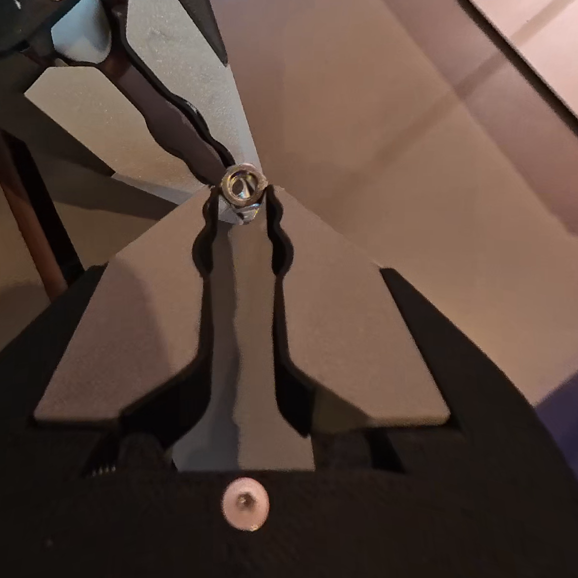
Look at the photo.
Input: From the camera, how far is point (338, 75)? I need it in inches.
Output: I'd say 8.7 in.
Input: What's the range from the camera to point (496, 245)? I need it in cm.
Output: The camera is 21.6 cm from point (496, 245).
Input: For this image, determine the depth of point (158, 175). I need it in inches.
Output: Somewhere near 6.0 in.
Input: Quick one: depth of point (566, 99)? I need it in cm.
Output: Close to 22.8 cm.
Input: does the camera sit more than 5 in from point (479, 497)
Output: No
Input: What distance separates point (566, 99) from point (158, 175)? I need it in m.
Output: Around 0.227 m, point to point.
